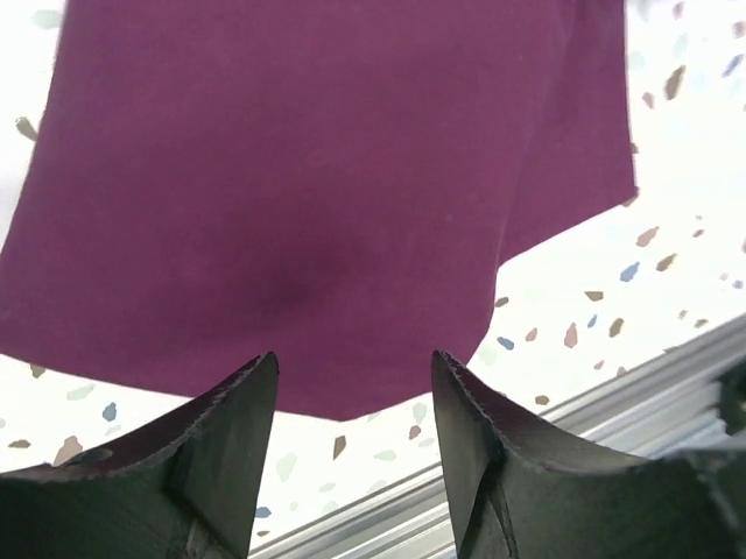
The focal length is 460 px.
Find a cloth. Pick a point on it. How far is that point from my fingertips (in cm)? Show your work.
Where the fingertips would meet: pixel (355, 358), depth ≈ 14.8 cm
Cloth: pixel (307, 181), depth ≈ 22.1 cm
Ahead = object depth - fingertip depth = 22.1 - 14.8 = 7.3 cm
Right of the fingertips ≈ -2.7 cm
Down from the fingertips ≈ -7.4 cm
Distance = √(ahead² + right² + down²) = √(7.3² + (-2.7)² + (-7.4)²) = 10.7 cm
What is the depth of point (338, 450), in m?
0.287
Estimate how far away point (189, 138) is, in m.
0.199
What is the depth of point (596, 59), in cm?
24.8
